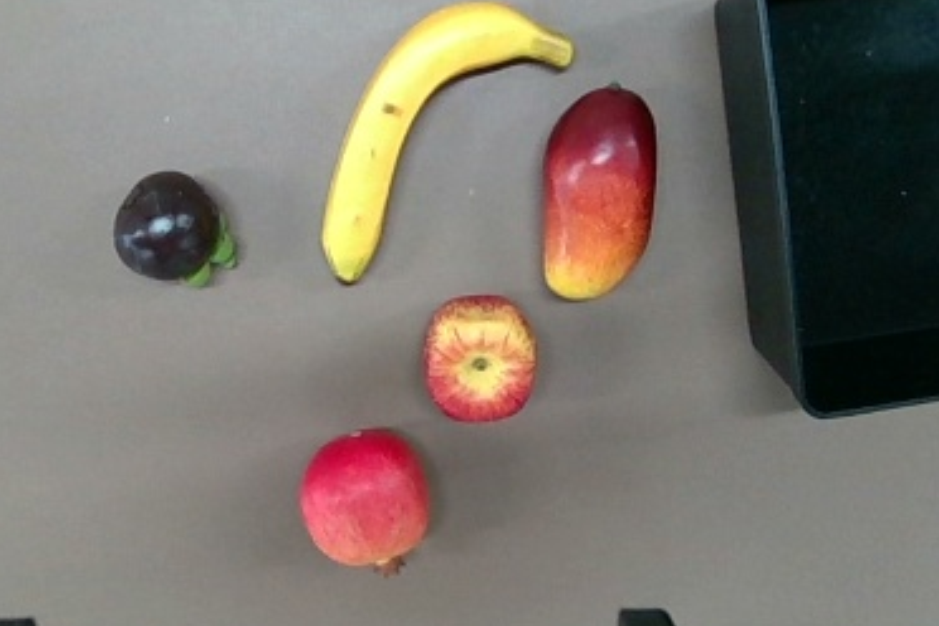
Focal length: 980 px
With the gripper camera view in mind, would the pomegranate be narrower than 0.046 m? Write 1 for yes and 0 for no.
0
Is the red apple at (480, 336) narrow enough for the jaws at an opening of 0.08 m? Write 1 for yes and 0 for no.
1
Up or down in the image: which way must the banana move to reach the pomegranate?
Down.
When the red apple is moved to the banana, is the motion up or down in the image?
Up.
